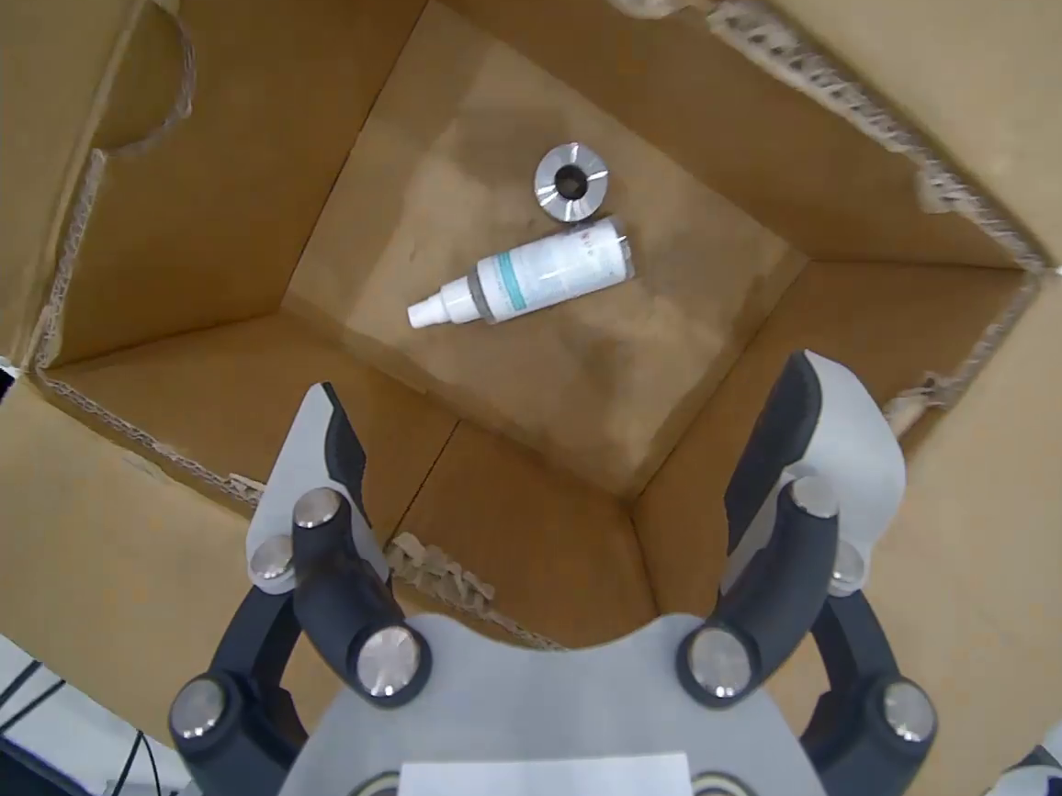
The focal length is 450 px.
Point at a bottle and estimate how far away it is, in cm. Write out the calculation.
Pixel: (585, 259)
Edges: (409, 316), (628, 245)
Span in pixels = sqrt((628 - 409)**2 + (316 - 245)**2) = 230 px
Physical span ~ 14.3 cm
Depth = focal length * physical span / span in pixels = 450 * 14.3 / 230 = 28.0 cm
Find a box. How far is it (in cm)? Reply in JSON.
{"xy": [296, 84], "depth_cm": 20.3}
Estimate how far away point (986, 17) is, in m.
0.121
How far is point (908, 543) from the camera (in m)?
0.159
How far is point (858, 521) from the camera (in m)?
0.079
